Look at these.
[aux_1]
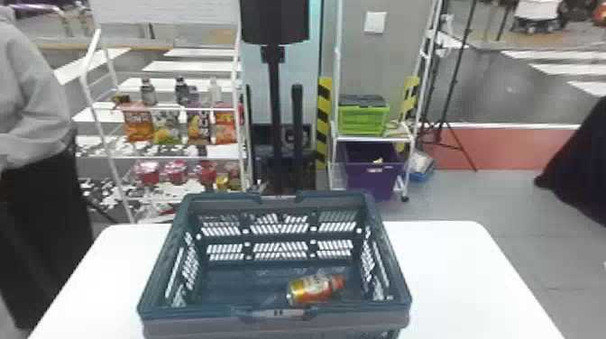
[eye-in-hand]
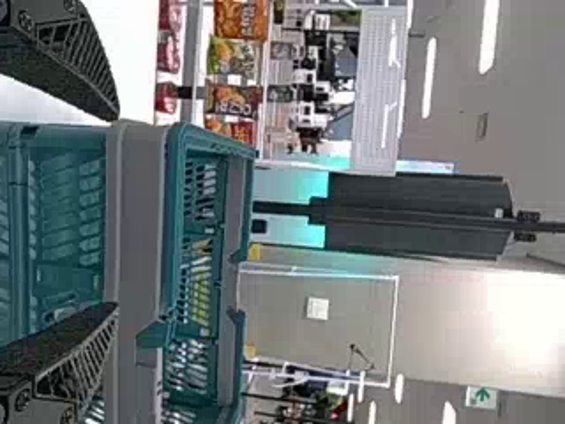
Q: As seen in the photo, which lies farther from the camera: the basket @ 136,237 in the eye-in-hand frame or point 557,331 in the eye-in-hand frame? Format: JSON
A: {"result": "point 557,331 in the eye-in-hand frame"}
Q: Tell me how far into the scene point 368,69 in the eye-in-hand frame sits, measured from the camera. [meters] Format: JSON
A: {"result_m": 1.66}
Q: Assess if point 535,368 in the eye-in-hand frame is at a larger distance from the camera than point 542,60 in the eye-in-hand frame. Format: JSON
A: {"result": false}
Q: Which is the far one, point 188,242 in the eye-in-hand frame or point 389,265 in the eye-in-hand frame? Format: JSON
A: {"result": "point 389,265 in the eye-in-hand frame"}
